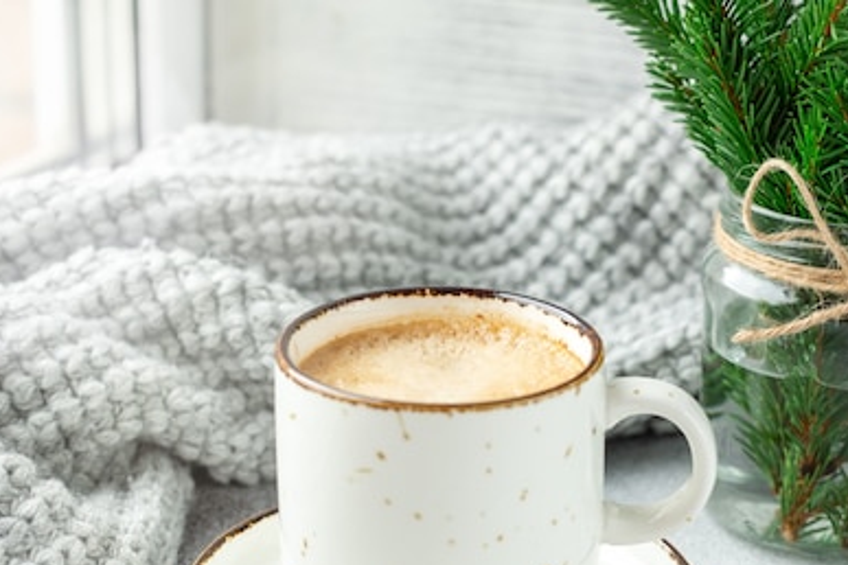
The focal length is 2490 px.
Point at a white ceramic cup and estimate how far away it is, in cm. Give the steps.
Pixel: (461, 496)
Edges: (281, 526), (715, 452)
Size in pixels = sqrt((715 - 281)^2 + (526 - 452)^2) = 440 px
Physical size ≈ 12.0 cm
Distance from the camera = focal length * physical size / size in pixels = 2490 * 12.0 / 440 = 67.9 cm
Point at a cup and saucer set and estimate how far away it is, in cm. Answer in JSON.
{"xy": [450, 539], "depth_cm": 67.0}
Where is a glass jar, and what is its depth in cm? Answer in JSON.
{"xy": [844, 397], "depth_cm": 77.2}
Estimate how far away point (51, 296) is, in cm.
80.4
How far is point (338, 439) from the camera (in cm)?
66.9
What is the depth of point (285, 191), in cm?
87.4
